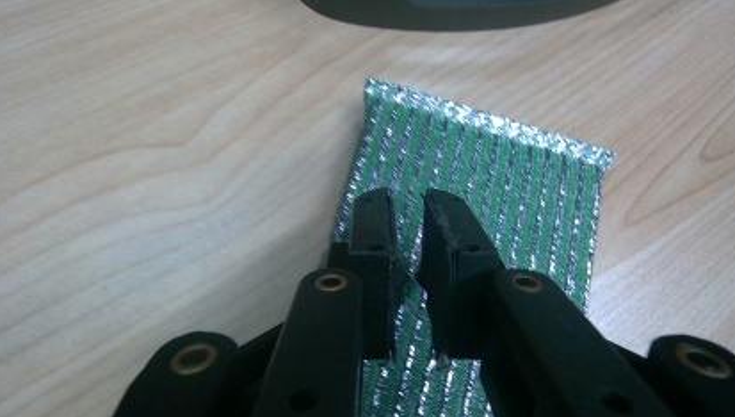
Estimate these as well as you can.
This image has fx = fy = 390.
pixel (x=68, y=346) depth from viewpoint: 11.6 cm
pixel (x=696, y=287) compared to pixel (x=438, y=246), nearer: pixel (x=438, y=246)
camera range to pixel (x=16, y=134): 13.7 cm
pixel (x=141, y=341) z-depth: 11.8 cm
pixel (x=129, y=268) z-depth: 12.5 cm
